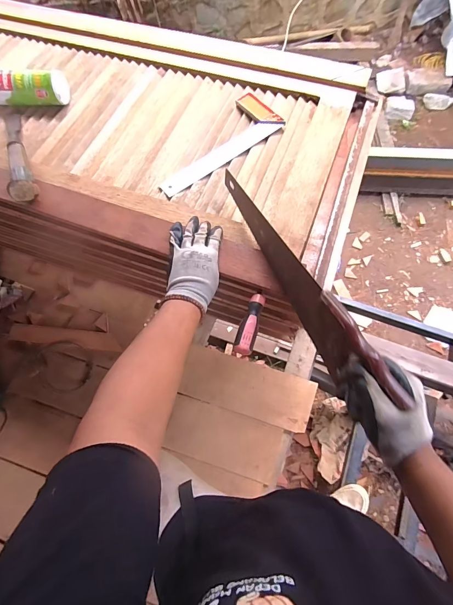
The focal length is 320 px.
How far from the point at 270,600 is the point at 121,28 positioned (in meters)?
1.197

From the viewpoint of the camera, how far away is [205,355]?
1156 mm

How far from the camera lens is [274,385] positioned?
1.114 metres

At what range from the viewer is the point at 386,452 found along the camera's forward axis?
1.122 feet

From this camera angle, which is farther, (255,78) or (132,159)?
(255,78)

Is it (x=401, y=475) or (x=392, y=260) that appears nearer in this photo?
(x=401, y=475)

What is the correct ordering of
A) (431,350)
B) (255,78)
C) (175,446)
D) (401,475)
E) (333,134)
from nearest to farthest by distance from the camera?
(401,475) → (333,134) → (255,78) → (175,446) → (431,350)

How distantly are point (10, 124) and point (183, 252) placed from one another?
555 mm

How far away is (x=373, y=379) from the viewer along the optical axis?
353 millimetres

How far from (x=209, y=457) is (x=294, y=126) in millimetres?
1003

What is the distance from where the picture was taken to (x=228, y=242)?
0.550 m

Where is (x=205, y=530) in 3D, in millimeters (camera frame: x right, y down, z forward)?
(-28, 310, 431)

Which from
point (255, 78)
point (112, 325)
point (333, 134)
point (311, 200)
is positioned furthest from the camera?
point (112, 325)

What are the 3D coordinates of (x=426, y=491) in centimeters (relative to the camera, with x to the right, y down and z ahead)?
(21.4, 20.2, 33.9)

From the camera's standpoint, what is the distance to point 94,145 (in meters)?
0.684

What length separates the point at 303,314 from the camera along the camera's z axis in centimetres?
47.4

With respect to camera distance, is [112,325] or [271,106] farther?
[112,325]

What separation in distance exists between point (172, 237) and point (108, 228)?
0.411 ft

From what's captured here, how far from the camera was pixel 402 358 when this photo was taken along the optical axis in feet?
3.761

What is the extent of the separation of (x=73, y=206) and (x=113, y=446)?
0.495 meters

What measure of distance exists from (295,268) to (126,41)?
826 mm

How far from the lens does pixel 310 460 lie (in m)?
1.651

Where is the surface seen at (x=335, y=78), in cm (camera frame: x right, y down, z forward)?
(24.5, -50.2, 71.2)
